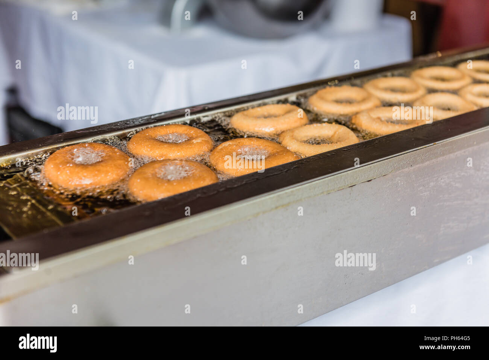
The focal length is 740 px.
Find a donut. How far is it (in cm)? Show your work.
Position in the image: (169, 179)
Endpoints: (127, 186), (213, 171)
Apparent size = sqrt((213 - 127)^2 + (186 - 171)^2) = 87 px
Real size ≈ 8.8 cm
Depth = focal length * real size / apparent size = 740 * 8.8 / 87 = 74.9 cm
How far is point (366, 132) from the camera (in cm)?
89.9
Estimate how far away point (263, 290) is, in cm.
72.7
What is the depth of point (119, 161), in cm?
79.4
